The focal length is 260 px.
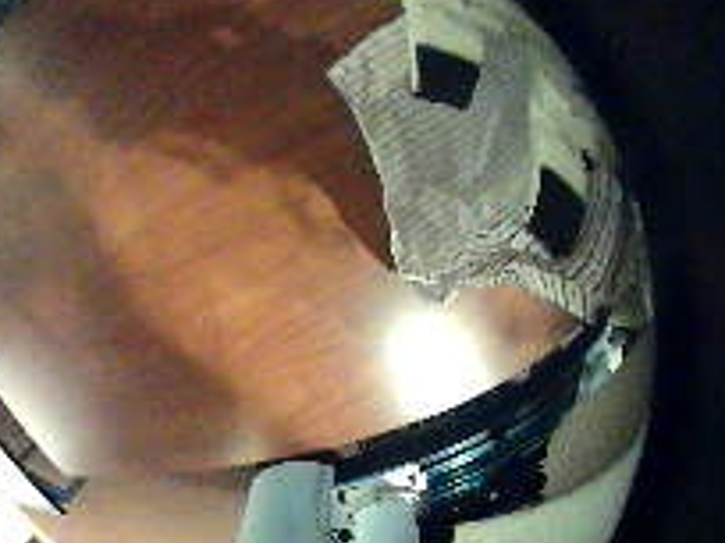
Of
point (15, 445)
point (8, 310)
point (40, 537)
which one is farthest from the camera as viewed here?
point (40, 537)

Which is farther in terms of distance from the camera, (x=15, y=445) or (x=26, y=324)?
(x=15, y=445)

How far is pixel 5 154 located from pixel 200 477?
5.523ft

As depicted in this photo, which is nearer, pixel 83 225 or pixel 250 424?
pixel 83 225

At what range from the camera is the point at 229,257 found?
0.184m

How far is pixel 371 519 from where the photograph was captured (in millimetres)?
302

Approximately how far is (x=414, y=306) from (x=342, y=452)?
109.8cm

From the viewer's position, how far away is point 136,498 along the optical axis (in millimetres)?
972

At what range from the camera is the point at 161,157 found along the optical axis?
0.158m

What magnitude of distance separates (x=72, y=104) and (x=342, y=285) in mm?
274

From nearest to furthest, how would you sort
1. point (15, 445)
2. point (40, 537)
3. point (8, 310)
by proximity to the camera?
point (8, 310) → point (15, 445) → point (40, 537)

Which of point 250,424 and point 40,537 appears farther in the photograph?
point 40,537

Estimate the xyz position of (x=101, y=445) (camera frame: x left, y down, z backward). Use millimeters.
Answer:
(307, 232, -178)

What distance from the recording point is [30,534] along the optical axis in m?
0.475

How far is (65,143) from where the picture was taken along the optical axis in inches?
4.95

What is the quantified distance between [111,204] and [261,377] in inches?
7.86

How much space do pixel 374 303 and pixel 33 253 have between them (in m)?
0.327

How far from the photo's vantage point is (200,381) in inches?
7.74

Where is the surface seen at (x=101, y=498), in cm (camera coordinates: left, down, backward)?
(178.4, 188.9, -89.4)

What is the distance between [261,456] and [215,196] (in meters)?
0.257

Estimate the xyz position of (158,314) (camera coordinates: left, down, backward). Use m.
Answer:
(0.163, 0.031, -0.175)

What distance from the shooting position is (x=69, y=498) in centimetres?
23.7

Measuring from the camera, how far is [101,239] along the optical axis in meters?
0.150
